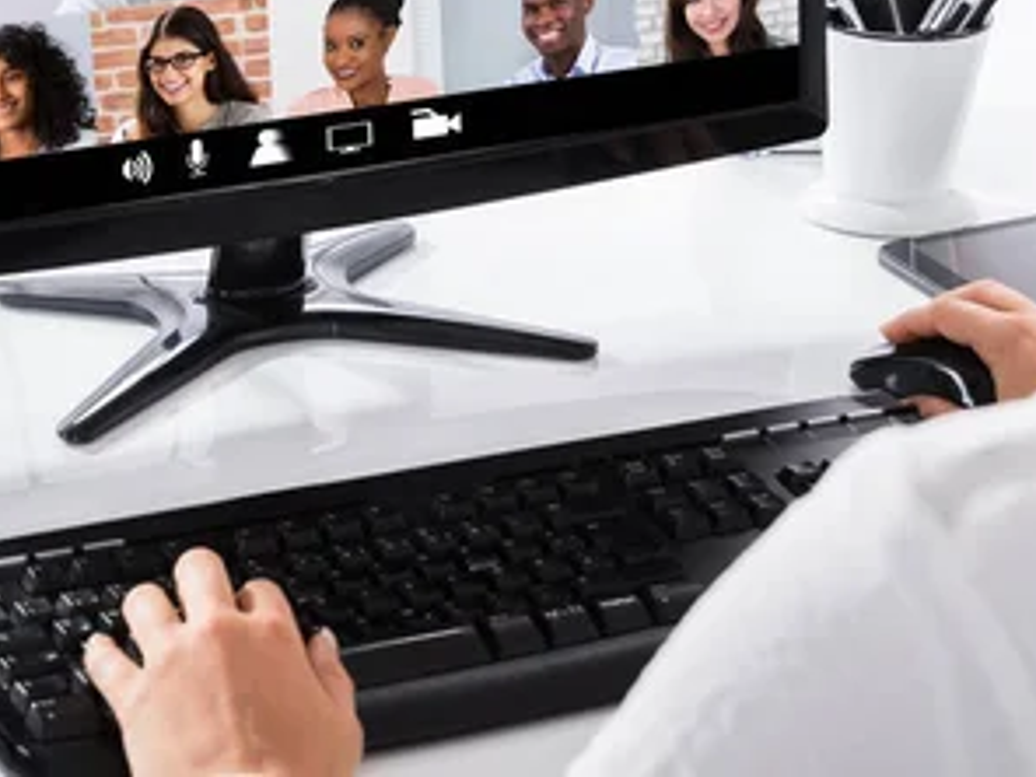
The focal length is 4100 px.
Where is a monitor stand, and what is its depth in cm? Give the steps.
Pixel: (260, 316)
Opposite edges: (1, 302), (596, 344)
Apparent span = √((596 - 1)² + (344 - 302)²) = 596 px
Real span ≈ 25.1 cm
Depth = focal length · real span / apparent span = 4100 · 25.1 / 596 = 172.7 cm
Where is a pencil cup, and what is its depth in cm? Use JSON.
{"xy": [894, 120], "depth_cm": 182.3}
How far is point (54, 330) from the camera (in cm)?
173.6
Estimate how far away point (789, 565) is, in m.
1.12
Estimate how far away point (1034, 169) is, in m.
1.91
